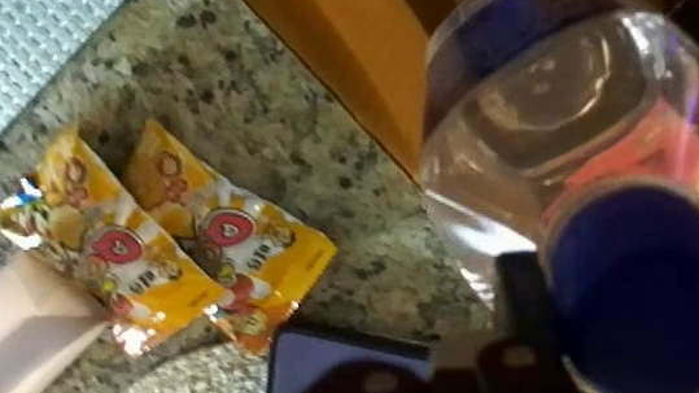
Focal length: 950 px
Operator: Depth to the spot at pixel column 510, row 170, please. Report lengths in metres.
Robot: 0.189 metres
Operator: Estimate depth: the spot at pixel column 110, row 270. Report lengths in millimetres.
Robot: 495 millimetres
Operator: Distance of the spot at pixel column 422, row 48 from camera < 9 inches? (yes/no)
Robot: no
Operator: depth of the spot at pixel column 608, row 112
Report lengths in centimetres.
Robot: 18.0 centimetres
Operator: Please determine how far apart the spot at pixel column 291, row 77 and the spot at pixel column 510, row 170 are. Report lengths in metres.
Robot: 0.292 metres
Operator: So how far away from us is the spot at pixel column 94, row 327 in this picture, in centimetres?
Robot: 53.0 centimetres
